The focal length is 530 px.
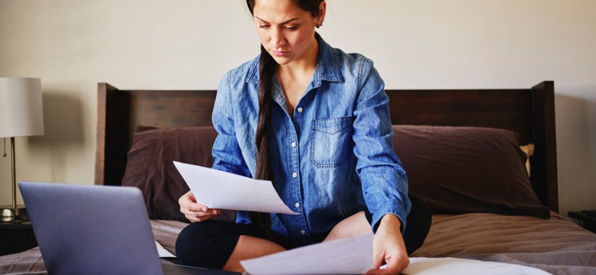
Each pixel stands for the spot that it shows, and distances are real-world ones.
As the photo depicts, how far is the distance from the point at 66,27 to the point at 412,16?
5.35 ft

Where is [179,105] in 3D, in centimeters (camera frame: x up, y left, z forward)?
(15, 54, 243)

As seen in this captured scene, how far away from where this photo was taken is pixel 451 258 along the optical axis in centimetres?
108

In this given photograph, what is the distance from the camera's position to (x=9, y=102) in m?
2.22

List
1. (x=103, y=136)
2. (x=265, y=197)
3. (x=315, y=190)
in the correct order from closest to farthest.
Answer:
(x=265, y=197) < (x=315, y=190) < (x=103, y=136)

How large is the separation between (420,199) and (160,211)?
103 centimetres

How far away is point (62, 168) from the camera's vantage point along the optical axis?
2.52m

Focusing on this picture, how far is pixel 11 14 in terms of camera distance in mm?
2518

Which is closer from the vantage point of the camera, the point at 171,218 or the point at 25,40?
the point at 171,218

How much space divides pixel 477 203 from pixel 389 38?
2.93 ft

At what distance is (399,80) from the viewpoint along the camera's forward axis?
2472 millimetres

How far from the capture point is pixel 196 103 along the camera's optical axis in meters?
2.43

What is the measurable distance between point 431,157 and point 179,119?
3.73 feet

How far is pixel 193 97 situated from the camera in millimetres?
2431

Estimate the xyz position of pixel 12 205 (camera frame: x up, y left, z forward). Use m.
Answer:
(-0.30, 1.25, 2.33)

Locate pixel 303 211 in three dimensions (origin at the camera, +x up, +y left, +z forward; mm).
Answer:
(-177, -14, 1261)

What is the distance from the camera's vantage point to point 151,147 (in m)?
2.11

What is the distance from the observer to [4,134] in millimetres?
2208

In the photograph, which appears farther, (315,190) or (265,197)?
(315,190)

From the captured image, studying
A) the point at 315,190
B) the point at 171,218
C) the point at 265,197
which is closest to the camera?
the point at 265,197

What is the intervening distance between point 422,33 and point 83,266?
196cm

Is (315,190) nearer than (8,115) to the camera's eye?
Yes

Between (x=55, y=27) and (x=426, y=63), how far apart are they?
176 cm
